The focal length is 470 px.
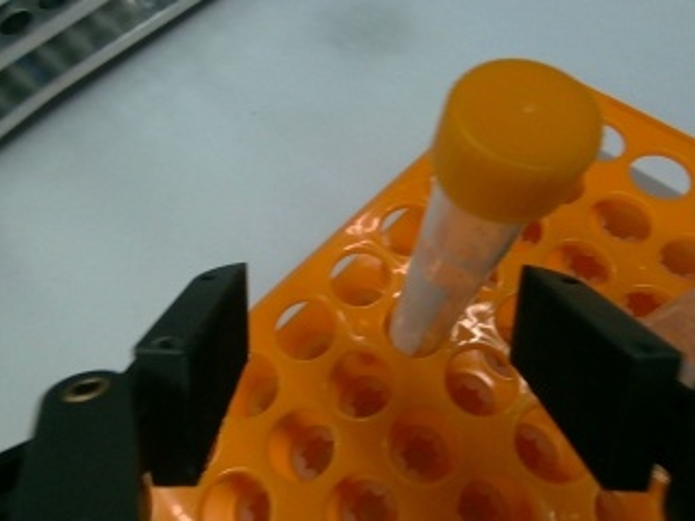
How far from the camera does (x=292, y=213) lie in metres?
0.214

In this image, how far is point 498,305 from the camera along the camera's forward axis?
0.135 m

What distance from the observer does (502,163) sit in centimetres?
5.7

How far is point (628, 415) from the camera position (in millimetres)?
65

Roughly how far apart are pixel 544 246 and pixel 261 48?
0.203 metres

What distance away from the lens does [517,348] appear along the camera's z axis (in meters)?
0.096

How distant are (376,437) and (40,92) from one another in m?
0.252

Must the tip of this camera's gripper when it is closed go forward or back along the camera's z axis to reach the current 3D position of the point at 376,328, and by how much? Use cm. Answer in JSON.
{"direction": "forward", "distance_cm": 2.2}

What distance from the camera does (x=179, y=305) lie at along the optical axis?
7.9 centimetres

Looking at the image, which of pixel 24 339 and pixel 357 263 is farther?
pixel 24 339

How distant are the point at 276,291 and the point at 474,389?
0.063 meters

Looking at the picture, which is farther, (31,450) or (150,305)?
(150,305)

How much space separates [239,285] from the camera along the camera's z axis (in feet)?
0.306

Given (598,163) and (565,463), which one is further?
(598,163)

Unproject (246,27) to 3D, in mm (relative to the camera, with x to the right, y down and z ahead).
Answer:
(-60, -139, 278)

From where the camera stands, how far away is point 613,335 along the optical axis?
68 mm

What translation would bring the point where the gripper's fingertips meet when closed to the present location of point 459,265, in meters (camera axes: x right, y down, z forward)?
(0.014, -0.008, -0.030)

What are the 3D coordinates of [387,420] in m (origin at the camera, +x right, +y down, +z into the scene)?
(0.010, 0.042, 0.123)

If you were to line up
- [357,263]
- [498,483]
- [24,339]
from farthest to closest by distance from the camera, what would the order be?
[24,339]
[357,263]
[498,483]

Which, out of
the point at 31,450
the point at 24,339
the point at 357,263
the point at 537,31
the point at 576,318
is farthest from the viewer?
the point at 537,31

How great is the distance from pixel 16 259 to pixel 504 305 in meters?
0.218

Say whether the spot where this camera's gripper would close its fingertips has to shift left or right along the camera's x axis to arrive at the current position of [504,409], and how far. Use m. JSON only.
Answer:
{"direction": "right", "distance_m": 0.035}

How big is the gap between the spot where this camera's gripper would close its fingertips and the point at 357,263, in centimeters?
3.6

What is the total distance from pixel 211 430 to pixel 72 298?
0.163 m

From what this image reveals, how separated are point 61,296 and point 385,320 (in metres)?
0.155

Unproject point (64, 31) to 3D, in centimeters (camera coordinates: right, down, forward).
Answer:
(-15.2, -12.3, 24.7)

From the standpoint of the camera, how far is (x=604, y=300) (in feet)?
0.260
